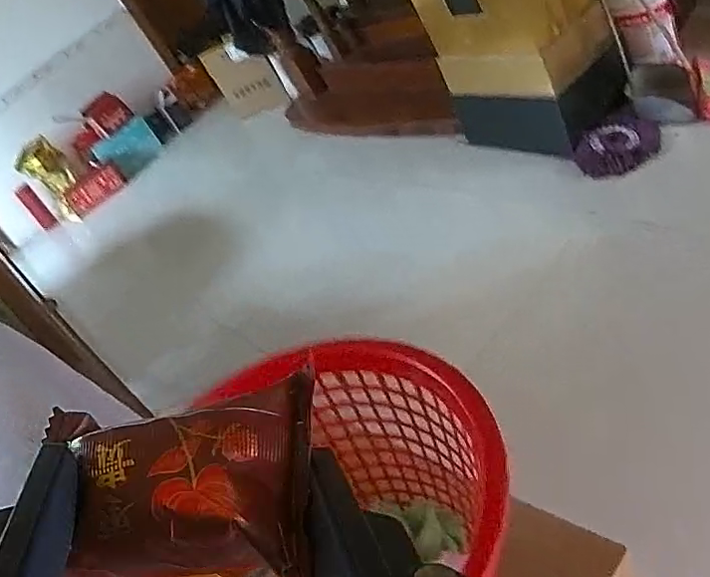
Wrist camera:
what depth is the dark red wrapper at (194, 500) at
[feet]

0.3 feet

